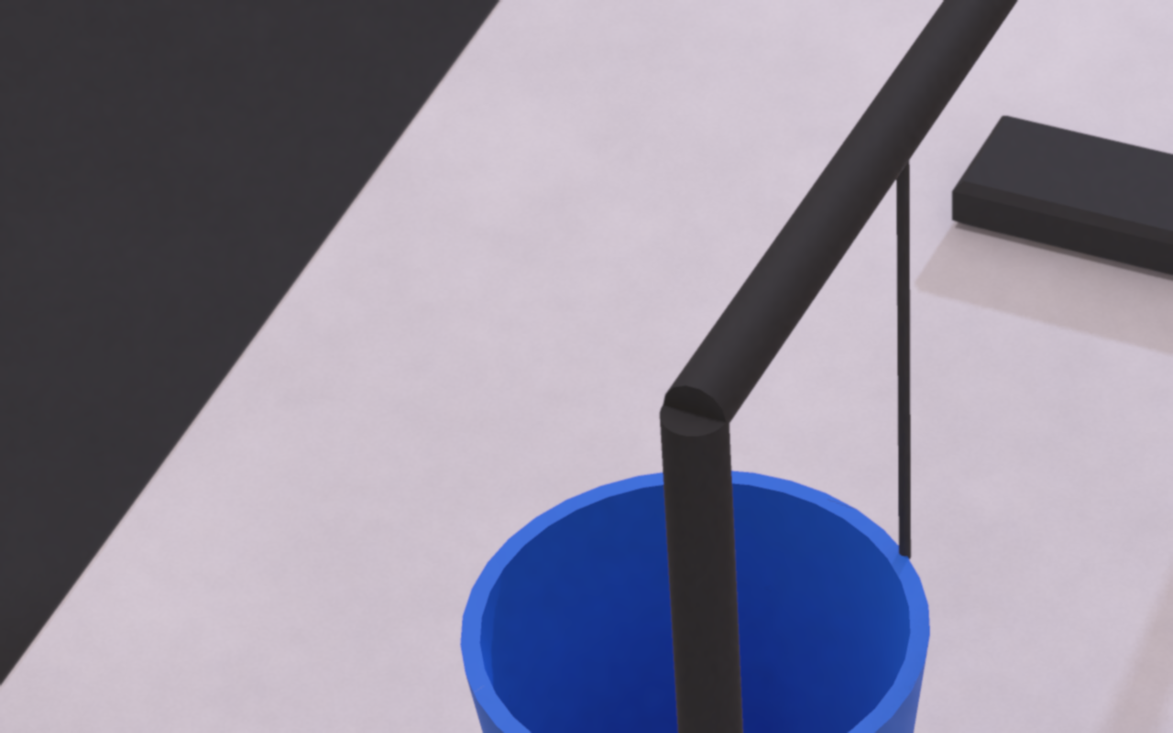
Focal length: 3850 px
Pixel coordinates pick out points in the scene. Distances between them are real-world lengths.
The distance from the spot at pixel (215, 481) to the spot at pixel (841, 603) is 8.7 in.
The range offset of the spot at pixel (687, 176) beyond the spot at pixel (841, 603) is 10.2 in.
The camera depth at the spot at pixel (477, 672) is 22.9 in.
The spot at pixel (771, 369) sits 32.1 in from the camera.
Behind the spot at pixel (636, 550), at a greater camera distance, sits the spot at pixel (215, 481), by 7.1 in.
